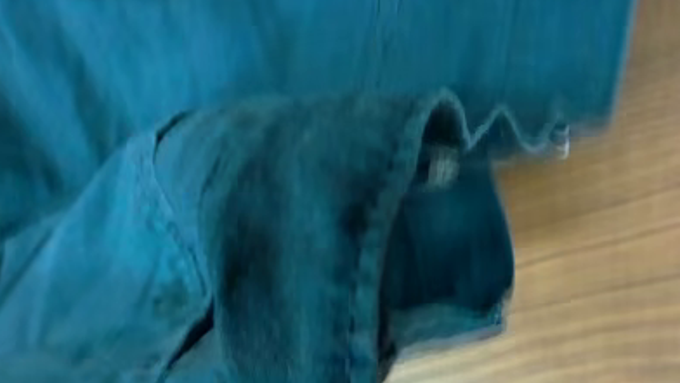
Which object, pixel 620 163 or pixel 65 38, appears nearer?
pixel 620 163

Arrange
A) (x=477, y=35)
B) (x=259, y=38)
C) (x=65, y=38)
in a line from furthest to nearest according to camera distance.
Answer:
(x=65, y=38) > (x=259, y=38) > (x=477, y=35)

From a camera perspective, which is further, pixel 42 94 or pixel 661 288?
pixel 42 94

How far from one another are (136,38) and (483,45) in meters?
0.18

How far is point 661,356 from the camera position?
196 mm

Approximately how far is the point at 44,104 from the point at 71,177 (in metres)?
0.05

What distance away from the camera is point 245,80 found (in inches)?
10.65

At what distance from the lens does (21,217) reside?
361mm

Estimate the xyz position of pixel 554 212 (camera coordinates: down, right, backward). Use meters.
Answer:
(0.008, 0.082, -0.214)

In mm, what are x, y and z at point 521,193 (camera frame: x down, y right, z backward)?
(1, 71, -221)

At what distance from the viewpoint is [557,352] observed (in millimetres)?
214

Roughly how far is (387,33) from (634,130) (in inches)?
4.00

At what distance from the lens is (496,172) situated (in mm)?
225

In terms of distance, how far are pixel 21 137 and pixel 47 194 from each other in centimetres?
4.1

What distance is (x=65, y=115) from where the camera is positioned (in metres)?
0.34

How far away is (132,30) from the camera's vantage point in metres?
0.30

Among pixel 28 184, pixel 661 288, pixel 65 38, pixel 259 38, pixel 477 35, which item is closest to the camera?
pixel 661 288

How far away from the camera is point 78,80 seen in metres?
0.33

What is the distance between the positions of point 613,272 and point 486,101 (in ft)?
0.26

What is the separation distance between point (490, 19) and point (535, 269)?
9.7 centimetres

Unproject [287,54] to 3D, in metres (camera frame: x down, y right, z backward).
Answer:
(-0.062, -0.024, -0.259)

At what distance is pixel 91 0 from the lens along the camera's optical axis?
31.1 cm

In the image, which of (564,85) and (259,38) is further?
(259,38)
